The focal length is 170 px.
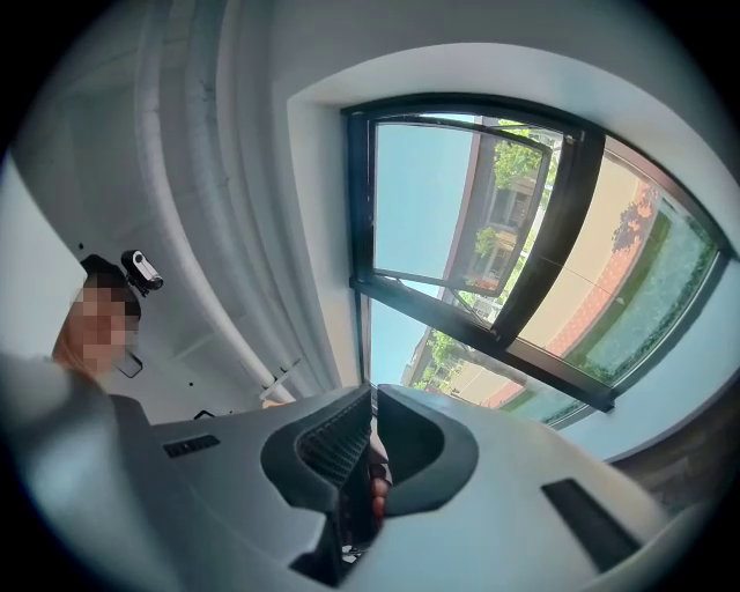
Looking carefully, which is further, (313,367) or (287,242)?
(313,367)

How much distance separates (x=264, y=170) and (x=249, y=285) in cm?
46.1

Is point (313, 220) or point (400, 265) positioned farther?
point (400, 265)

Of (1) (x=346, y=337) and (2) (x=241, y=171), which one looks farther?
(1) (x=346, y=337)

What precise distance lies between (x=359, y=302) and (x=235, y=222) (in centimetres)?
76.0

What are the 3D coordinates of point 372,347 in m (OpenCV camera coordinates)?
(-0.001, 0.398, 1.487)

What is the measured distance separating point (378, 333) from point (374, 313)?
0.648 ft

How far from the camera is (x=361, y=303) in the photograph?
1075 mm

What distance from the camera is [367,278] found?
0.95 metres

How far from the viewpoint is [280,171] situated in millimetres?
538

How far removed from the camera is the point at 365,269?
3.042 ft

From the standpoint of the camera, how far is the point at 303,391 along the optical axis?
4.462 feet

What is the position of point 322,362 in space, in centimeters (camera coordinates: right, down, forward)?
(-43.5, 52.0, 141.7)

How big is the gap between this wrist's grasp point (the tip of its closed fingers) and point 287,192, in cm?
74.8

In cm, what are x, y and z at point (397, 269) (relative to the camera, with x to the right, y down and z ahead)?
(12.5, -16.4, 89.3)

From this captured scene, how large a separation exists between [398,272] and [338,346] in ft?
2.05

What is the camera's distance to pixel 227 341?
63.4 centimetres

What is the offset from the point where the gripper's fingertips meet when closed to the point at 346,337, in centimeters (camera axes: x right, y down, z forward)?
(-17.7, 19.1, 107.3)

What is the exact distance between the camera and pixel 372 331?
136.7 centimetres

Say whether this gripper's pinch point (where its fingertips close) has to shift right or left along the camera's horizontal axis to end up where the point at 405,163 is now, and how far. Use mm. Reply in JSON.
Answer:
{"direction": "right", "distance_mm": 138}

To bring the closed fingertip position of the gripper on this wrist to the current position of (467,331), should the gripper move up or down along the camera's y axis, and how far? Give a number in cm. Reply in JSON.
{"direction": "down", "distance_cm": 8.3}

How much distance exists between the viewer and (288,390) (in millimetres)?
1175

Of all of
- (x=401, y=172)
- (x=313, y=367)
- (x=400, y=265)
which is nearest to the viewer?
(x=401, y=172)

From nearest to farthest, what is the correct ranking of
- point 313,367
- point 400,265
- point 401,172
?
point 401,172
point 400,265
point 313,367

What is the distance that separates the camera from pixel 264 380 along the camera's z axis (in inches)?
35.68

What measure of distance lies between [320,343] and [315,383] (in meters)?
0.52

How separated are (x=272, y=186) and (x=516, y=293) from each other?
1.02 meters
